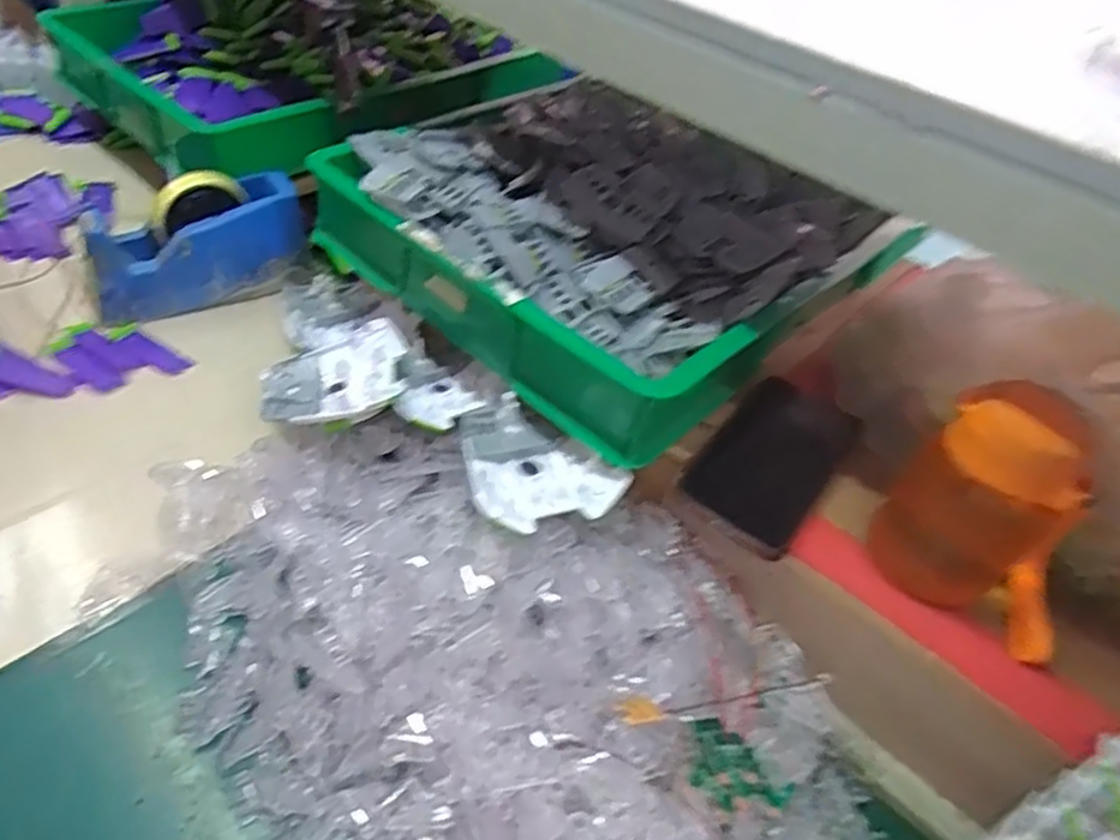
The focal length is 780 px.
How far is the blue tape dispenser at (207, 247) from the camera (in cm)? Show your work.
Edges: (94, 284), (303, 219)
Real size ~ 20.5 cm
Apparent size = sqrt((303 - 94)**2 + (284 - 219)**2) = 219 px
Depth = focal length * real size / apparent size = 780 * 20.5 / 219 = 73.0 cm
